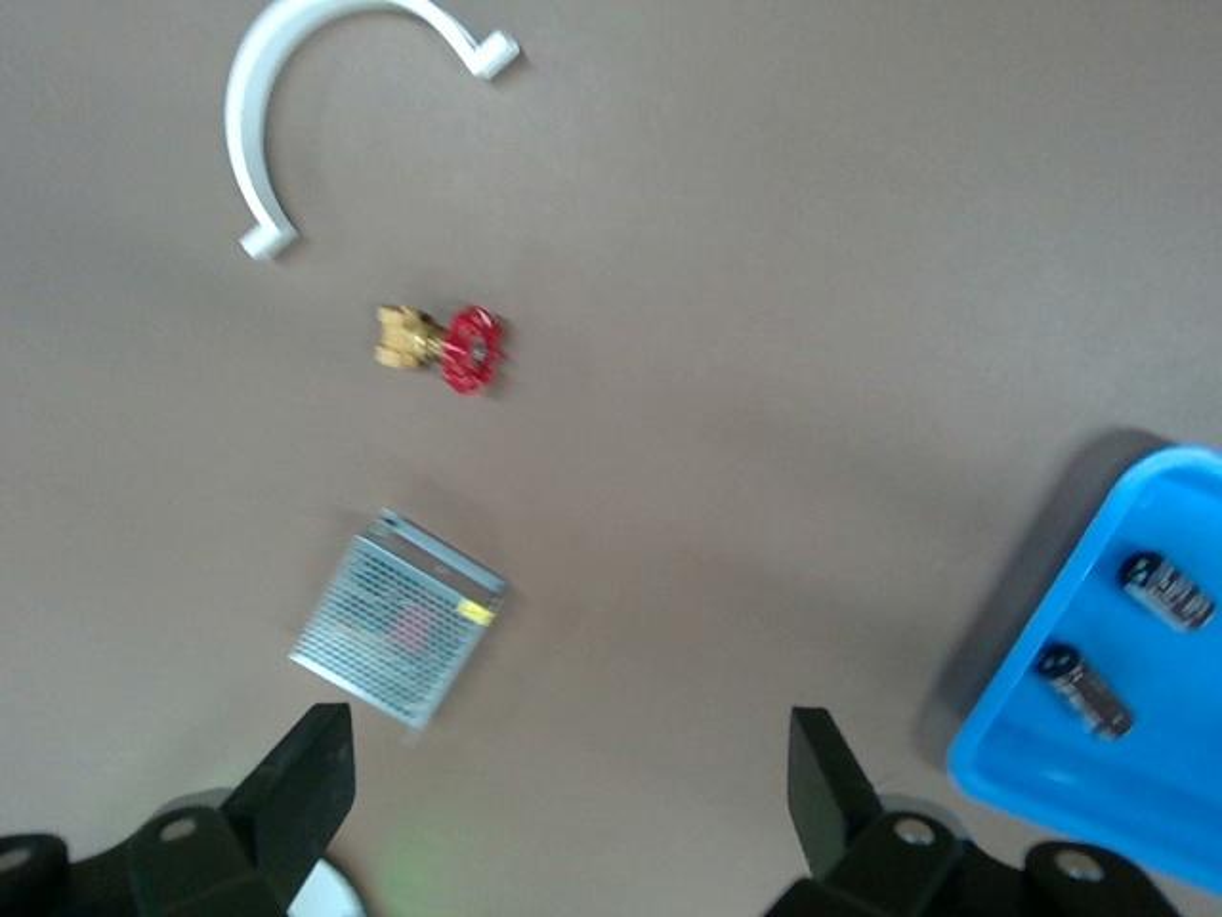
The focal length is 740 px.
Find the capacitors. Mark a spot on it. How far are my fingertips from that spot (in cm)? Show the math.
Where the fingertips would meet: pixel (570, 746), depth ~ 16.4 cm
Capacitors: pixel (1165, 591), depth ~ 44.1 cm
Forward = object depth - fingertip depth = 44.1 - 16.4 = 27.7 cm
Right of the fingertips ~ 34.0 cm
Down from the fingertips ~ 1.3 cm
Distance = sqrt(forward**2 + right**2 + down**2) = sqrt(27.7**2 + 34.0**2 + 1.3**2) = 43.9 cm
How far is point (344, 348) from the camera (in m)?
0.477
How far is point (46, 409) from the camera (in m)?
0.507
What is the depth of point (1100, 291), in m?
0.428
